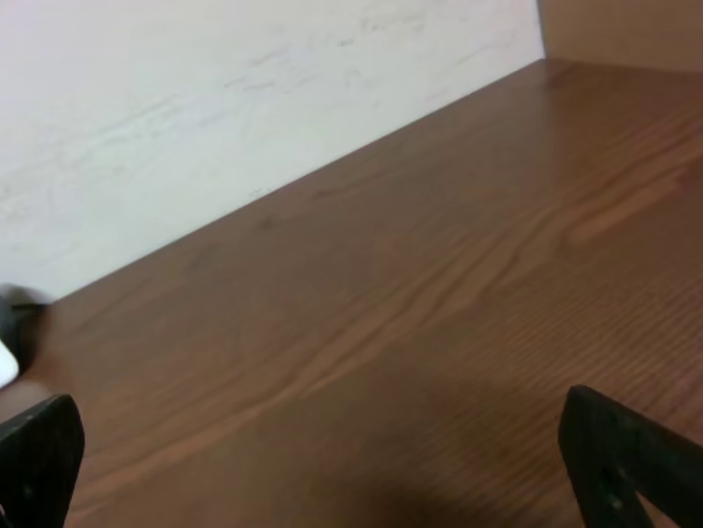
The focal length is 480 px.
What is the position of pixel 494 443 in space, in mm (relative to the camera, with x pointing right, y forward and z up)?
(73, 252, -93)

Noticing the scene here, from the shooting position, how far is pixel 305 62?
1.833ft

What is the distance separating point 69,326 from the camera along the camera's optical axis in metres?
0.497

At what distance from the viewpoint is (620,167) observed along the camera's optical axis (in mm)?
415

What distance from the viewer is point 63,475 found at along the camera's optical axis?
8.4 cm

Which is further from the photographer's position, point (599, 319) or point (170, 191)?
point (170, 191)

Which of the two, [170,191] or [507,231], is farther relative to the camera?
[170,191]

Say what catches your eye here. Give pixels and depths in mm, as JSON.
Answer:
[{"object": "wall", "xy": [144, 118], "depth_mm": 515}]

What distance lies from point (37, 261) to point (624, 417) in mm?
617

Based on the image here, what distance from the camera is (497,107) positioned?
1.949 feet

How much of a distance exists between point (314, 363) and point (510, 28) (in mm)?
541

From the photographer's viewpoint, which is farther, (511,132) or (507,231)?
(511,132)

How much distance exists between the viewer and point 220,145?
561mm

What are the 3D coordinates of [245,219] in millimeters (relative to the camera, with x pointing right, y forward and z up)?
(-131, 574, 55)

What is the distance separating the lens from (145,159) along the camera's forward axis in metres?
0.534

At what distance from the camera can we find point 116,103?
1.634 ft

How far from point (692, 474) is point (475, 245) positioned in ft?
1.080

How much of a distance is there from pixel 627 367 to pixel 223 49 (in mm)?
485
